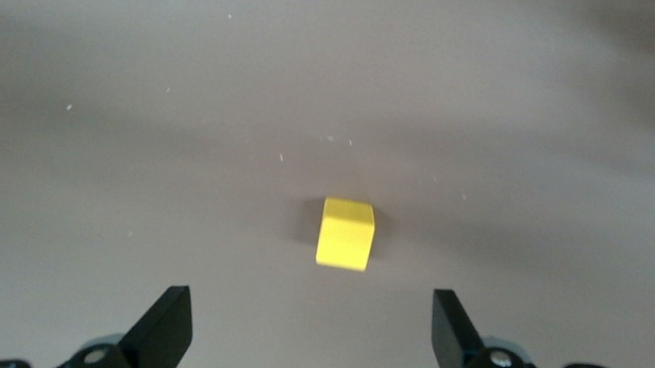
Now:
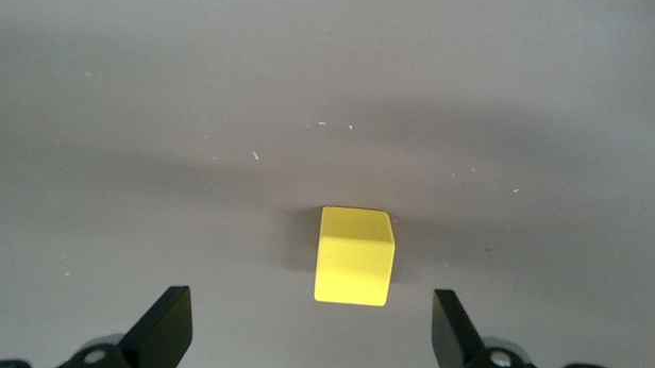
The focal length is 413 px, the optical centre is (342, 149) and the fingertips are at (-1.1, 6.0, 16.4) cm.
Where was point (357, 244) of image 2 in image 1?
[349, 223]
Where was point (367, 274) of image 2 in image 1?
[354, 246]
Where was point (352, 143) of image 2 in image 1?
[351, 152]
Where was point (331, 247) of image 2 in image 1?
[330, 223]
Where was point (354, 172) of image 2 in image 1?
[350, 174]
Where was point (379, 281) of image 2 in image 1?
[362, 252]
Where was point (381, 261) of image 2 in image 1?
[364, 236]
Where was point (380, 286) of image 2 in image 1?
[362, 255]
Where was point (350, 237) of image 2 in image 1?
[344, 218]
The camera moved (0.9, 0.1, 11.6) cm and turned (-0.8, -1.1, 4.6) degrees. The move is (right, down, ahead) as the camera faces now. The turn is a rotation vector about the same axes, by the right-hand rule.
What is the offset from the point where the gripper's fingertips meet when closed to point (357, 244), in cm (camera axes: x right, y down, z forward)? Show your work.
In image 1: (349, 223)
Lens distortion: small
Without the rotation = (349, 223) rotated by (0.8, 1.1, -4.6) degrees = (363, 216)
Parallax in y = 216 - 244 = -28 px
Pixels from centre = 216 - 149 = 67 px
Depth = (focal length × move down - pixels from centre × move ahead) / parallax = (413 × 0.1 - 67 × 11.6) / (-28) = (41.3 - 777.2) / (-28) = -735.9 / (-28) = 26.3 cm
Right of the camera = (x - centre x) × depth / focal length = (357 - 342) × 26.3 / 413 = 1.0 cm
Down from the camera = (y - centre y) × depth / focal length = (244 - 149) × 26.3 / 413 = 6.0 cm
From the fingertips = (right, down, depth) - fingertips = (1.0, 6.0, 26.3) - (-1.1, 6.0, 16.4) = (2.1, 0.0, 9.9) cm
If I closed now, would that point be between the fingertips? no
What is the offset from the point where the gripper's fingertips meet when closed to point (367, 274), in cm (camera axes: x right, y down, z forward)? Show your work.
In image 1: (354, 246)
Lens distortion: small
Without the rotation = (354, 246) rotated by (0.8, 1.1, -4.6) degrees = (369, 238)
Parallax in y = 238 - 274 = -36 px
Pixels from centre = 238 - 149 = 89 px
Depth = (focal length × move down - pixels from centre × move ahead) / parallax = (413 × 0.1 - 89 × 11.6) / (-36) = (41.3 - 1032.4) / (-36) = -991.1 / (-36) = 27.5 cm
Right of the camera = (x - centre x) × depth / focal length = (367 - 342) × 27.5 / 413 = 1.7 cm
Down from the camera = (y - centre y) × depth / focal length = (274 - 149) × 27.5 / 413 = 8.3 cm
From the fingertips = (right, down, depth) - fingertips = (1.7, 8.3, 27.5) - (-1.1, 6.0, 16.4) = (2.8, 2.3, 11.1) cm
If I closed now, would that point be between the fingertips? no
